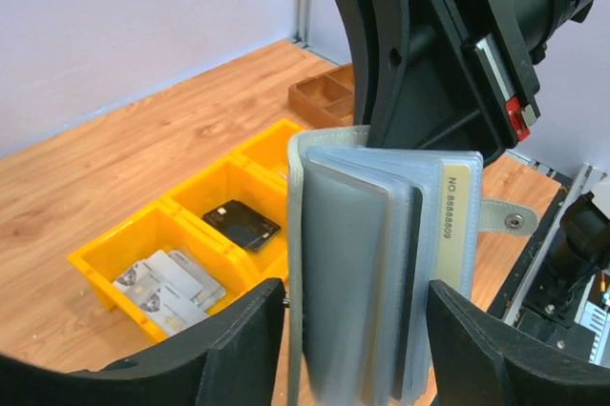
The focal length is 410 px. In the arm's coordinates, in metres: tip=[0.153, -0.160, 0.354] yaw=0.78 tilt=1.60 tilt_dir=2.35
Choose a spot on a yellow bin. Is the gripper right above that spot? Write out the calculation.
Yellow bin: at (99, 262)
Spot straight below the gripper: (351, 284)
Error right in the image ≈ -0.263 m
Error up in the image ≈ 0.194 m
Image right, in the arm's axes = (cos(yaw), sin(yaw)) = (cos(0.78), sin(0.78)) = (0.711, 0.703)
Image up, in the arm's axes = (-sin(yaw), cos(yaw)) = (-0.703, 0.711)
Move = error right × image right + error up × image up = -0.263 × (0.711, 0.703) + 0.194 × (-0.703, 0.711) = (-0.323, -0.047) m
New position = tip + move = (0.153, -0.160) + (-0.323, -0.047) = (-0.170, -0.207) m
Distance to move = √((-0.323)² + (-0.047)²) = 0.326 m
Lined up (within 0.02 m)? 0.326 ≥ 0.02, so no
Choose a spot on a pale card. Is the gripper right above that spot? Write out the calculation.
Pale card: at (458, 224)
Spot straight below the gripper: (351, 284)
Error right in the image ≈ 0.037 m
Error up in the image ≈ 0.018 m
Image right, in the arm's axes = (cos(yaw), sin(yaw)) = (cos(0.78), sin(0.78)) = (0.711, 0.703)
Image up, in the arm's axes = (-sin(yaw), cos(yaw)) = (-0.703, 0.711)
Move = error right × image right + error up × image up = 0.037 × (0.711, 0.703) + 0.018 × (-0.703, 0.711) = (0.014, 0.039) m
New position = tip + move = (0.153, -0.160) + (0.014, 0.039) = (0.167, -0.121) m
Distance to move = √(0.014² + 0.039²) = 0.041 m
Lined up (within 0.02 m)? 0.041 ≥ 0.02, so no
